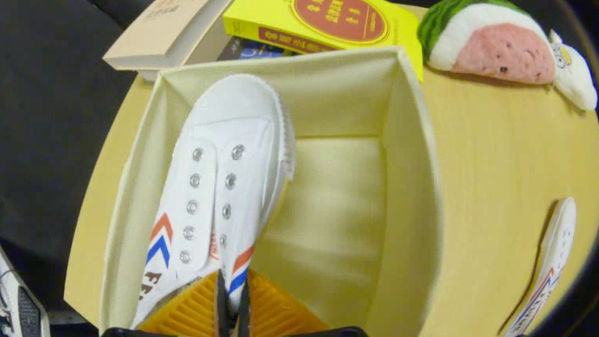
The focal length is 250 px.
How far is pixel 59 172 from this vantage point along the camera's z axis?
20.24 inches

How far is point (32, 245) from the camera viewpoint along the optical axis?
44.6 centimetres

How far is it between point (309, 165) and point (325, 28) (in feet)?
0.652

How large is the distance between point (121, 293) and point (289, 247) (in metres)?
0.177

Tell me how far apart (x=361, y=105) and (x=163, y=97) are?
0.175 m

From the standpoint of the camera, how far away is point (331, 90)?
0.193 m

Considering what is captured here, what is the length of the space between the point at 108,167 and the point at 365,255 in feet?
1.420

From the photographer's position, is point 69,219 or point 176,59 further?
point 69,219

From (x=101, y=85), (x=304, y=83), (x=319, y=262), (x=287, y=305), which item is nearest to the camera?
(x=287, y=305)

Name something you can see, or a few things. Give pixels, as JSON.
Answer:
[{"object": "wooden table", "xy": [508, 145]}]

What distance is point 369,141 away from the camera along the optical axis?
11.59 inches

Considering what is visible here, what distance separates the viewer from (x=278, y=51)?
0.310 metres

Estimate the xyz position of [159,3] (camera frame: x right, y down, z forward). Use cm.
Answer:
(-23.2, -35.3, 31.6)

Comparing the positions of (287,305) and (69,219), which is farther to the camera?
(69,219)

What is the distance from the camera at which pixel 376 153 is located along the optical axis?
0.947ft

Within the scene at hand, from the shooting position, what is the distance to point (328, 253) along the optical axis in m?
0.256

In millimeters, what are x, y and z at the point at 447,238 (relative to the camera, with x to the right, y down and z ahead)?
(177, 90, 244)

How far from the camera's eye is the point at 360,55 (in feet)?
0.492
